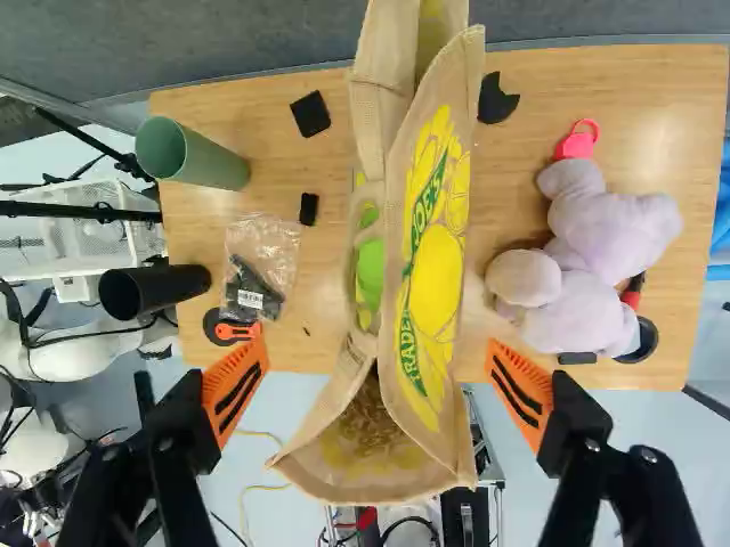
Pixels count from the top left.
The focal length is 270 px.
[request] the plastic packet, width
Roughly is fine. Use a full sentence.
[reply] The real-world width of the plastic packet is close to 0.15 m.
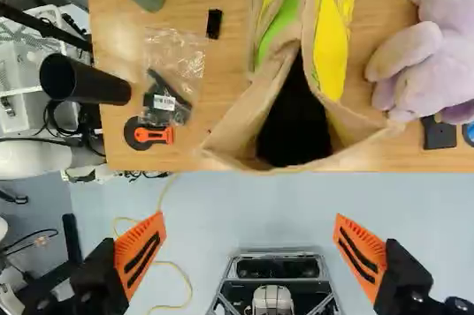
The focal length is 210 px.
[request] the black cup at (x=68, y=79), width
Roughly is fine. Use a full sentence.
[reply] The real-world width of the black cup at (x=68, y=79) is close to 0.08 m.
